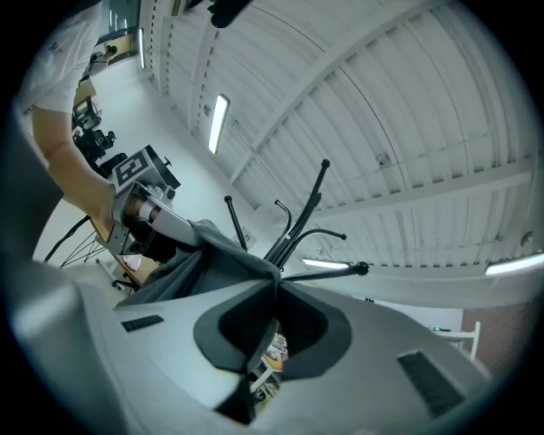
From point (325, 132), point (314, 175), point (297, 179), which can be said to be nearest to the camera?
point (325, 132)

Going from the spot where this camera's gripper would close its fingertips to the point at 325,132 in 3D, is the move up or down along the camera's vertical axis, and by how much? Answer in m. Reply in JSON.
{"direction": "up", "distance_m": 0.960}

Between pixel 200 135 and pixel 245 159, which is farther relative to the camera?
pixel 200 135

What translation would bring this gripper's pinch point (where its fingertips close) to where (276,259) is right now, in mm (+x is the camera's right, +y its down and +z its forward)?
(17, 54, 185)

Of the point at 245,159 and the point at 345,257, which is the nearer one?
the point at 245,159

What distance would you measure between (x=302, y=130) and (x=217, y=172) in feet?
7.637

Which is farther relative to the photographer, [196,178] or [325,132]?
[196,178]

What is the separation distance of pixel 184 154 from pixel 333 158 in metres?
3.174

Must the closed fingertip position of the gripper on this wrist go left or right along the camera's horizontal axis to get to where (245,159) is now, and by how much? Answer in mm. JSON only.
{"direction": "left", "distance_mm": 464}

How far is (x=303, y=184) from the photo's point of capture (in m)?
1.958

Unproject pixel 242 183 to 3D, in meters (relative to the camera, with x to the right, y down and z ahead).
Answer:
(-0.741, -0.782, 3.105)

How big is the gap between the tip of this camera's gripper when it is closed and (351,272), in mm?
149

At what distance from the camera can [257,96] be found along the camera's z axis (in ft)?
4.368

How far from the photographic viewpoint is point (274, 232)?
322.8 cm

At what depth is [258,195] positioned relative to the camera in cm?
304.5

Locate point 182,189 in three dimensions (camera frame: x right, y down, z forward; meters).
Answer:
(-1.974, -0.555, 2.444)

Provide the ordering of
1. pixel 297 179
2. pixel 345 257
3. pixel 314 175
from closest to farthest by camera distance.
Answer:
pixel 314 175 → pixel 297 179 → pixel 345 257

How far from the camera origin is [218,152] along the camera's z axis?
2745 millimetres

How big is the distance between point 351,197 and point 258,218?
2.115 metres

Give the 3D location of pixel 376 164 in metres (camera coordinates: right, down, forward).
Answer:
(1.097, -0.523, 1.069)

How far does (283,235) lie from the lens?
1.129 feet

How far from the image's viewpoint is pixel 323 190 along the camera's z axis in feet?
5.841

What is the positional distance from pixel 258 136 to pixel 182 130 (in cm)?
262.7

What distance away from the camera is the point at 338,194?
1.654 metres

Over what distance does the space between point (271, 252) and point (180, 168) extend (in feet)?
10.591

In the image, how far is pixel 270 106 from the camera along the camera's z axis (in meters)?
1.353

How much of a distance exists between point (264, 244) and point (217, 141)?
2.368m
